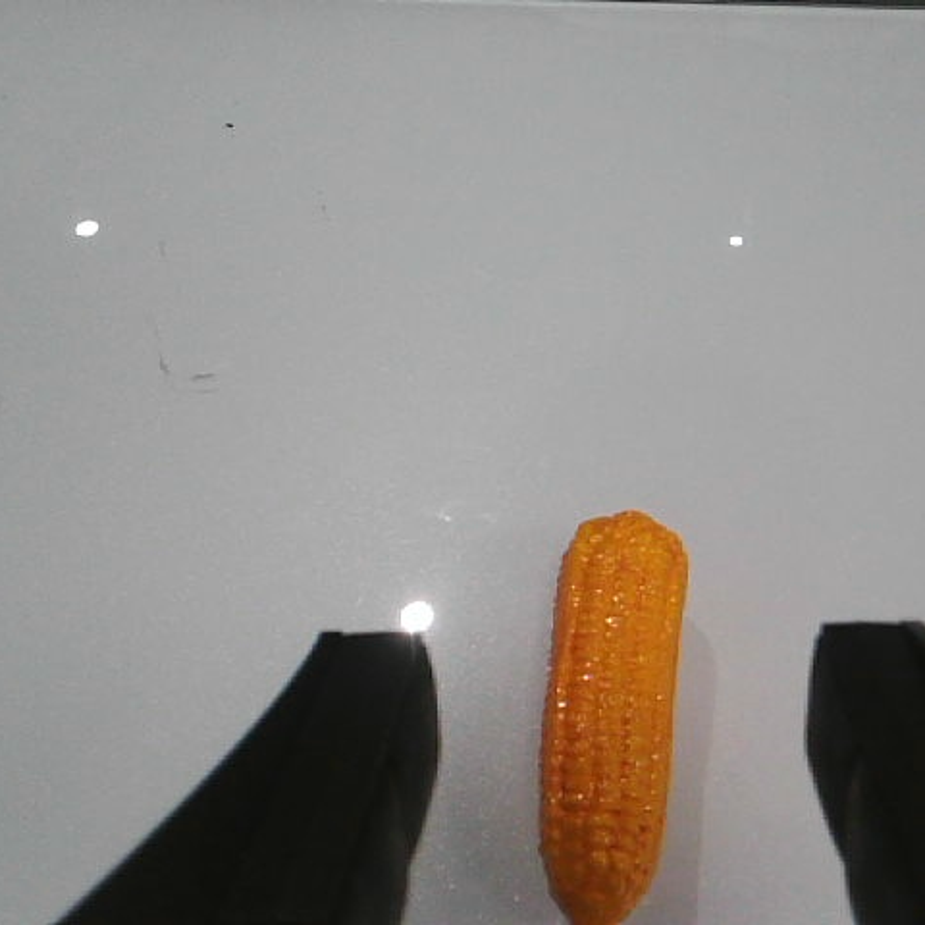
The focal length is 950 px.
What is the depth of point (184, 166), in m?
0.550
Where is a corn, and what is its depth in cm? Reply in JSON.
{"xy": [607, 742], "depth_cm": 28.4}
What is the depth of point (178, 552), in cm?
37.5
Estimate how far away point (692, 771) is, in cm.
31.9
